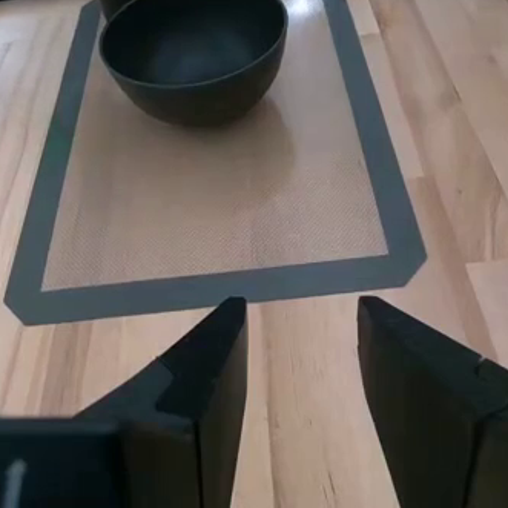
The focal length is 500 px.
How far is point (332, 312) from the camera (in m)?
0.320
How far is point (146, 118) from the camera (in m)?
0.445
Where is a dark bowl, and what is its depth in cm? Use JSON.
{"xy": [192, 40], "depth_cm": 45.2}
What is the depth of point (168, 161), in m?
0.412
